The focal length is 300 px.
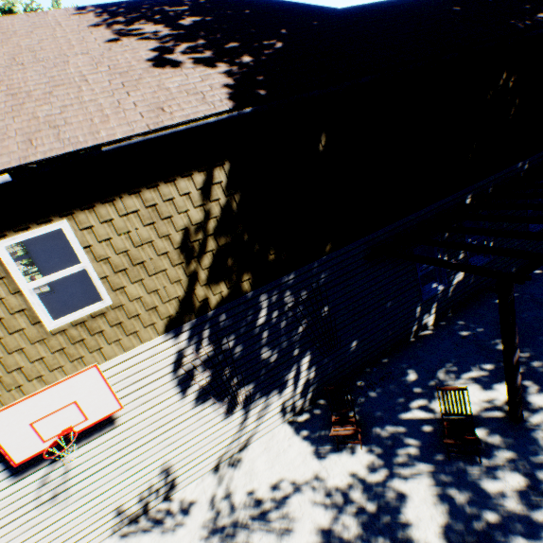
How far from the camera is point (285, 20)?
26.4 feet

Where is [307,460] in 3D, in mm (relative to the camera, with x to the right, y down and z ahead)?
(779, 3980, 6469)

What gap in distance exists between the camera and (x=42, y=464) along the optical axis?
5.67 metres

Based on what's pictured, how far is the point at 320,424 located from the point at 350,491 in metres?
1.63

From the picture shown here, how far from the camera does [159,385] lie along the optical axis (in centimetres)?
619

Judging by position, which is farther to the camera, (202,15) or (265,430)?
(202,15)

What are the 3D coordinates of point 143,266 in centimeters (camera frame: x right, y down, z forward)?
(-234, -10, 563)

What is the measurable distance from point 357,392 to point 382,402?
0.70 metres

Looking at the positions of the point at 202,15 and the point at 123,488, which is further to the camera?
the point at 202,15

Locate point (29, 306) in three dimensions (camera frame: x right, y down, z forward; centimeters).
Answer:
(-395, 56, 510)

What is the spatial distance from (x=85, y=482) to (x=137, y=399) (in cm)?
182

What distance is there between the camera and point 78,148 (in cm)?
471

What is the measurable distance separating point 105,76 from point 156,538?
30.1 ft

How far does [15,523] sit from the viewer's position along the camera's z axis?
225 inches

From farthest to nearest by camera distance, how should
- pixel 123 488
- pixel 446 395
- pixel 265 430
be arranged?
pixel 265 430 > pixel 123 488 > pixel 446 395

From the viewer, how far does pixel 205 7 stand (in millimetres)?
8605

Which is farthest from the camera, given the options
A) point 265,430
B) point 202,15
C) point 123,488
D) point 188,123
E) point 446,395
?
point 202,15

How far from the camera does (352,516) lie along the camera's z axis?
5271 mm

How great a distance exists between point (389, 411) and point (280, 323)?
316 centimetres

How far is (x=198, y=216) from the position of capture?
19.1 ft

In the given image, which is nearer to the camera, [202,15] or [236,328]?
[236,328]

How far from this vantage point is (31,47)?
271 inches

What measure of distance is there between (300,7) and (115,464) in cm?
1250
